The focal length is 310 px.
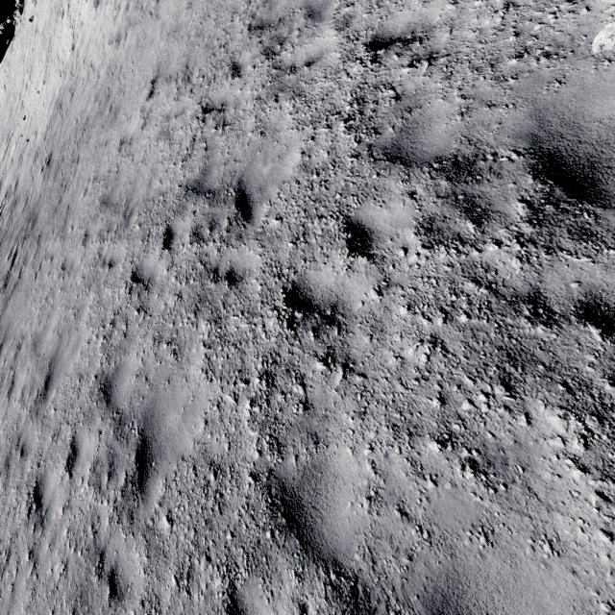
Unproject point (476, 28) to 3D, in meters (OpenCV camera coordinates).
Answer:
(2.07, -3.42, 3.77)

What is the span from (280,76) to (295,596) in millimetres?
7568

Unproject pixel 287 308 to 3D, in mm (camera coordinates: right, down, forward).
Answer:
(-247, 18, 3854)

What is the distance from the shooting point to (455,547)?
7.36ft

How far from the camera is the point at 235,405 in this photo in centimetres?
375

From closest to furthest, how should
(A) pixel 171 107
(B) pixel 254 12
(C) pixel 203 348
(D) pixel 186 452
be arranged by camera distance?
(D) pixel 186 452
(C) pixel 203 348
(B) pixel 254 12
(A) pixel 171 107

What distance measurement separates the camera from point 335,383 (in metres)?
3.17

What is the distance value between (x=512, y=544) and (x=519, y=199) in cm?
278

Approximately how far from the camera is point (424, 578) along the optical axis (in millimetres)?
2273

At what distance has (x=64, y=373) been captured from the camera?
636 cm

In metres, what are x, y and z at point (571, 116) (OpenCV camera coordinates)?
(2.45, -1.77, 2.86)

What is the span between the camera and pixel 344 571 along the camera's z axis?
255 centimetres

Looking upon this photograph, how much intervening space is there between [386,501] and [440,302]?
1.80 m

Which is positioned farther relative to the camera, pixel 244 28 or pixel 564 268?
pixel 244 28

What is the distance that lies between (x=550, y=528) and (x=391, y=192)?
329 centimetres

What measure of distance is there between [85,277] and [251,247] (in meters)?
5.42

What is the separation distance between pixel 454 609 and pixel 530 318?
2.18 meters

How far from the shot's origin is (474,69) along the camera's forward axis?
3.61m

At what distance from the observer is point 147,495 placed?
399 centimetres

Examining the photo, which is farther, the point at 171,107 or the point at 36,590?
the point at 171,107

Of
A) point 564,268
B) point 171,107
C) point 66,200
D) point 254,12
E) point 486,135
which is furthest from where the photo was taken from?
point 66,200

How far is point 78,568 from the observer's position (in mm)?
4176

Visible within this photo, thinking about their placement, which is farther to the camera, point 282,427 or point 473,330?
point 282,427
